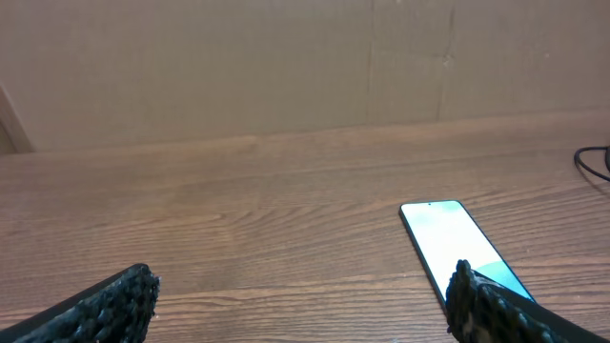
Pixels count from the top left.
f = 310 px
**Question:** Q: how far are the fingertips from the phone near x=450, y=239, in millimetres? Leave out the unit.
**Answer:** 278

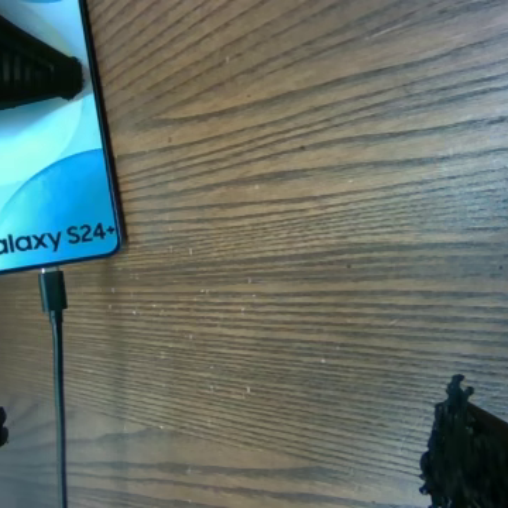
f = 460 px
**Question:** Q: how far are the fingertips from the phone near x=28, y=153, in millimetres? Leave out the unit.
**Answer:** 175

